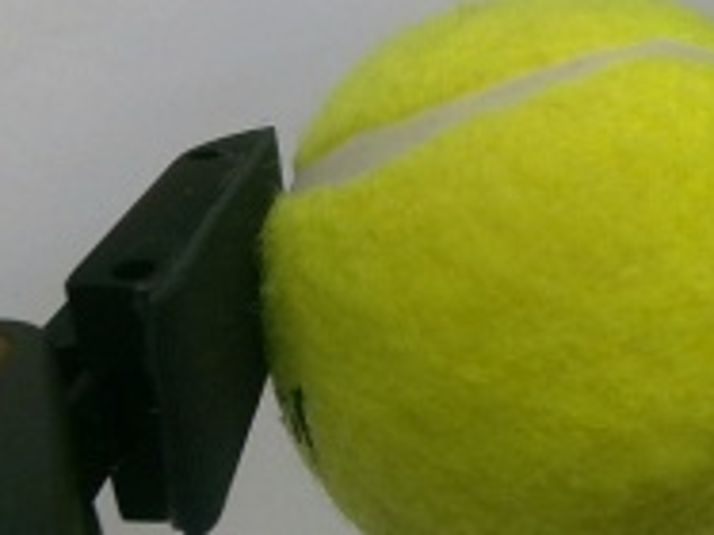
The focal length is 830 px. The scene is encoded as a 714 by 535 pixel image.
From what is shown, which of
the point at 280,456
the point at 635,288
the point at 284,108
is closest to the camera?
the point at 635,288

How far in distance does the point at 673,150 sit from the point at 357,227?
3.2 centimetres

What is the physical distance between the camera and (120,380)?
0.270 feet

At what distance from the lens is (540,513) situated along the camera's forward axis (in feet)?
0.256

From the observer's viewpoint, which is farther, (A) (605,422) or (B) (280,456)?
(B) (280,456)

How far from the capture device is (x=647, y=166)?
7.3 centimetres

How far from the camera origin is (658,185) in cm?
7.2

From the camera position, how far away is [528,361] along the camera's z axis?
75 mm

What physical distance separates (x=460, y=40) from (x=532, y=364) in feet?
0.116

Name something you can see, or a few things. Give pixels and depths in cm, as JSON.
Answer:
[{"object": "held ball", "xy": [567, 296], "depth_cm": 7.3}]

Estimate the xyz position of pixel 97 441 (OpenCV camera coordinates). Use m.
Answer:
(-0.024, 0.016, 0.083)

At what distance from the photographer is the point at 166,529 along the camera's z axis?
19.1 cm

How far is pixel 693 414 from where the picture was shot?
0.238 ft

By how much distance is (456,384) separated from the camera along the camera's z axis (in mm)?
78

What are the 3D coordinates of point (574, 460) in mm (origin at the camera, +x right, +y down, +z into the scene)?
(20, 18, 75)

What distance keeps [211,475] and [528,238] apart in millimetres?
42

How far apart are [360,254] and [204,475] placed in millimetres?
28
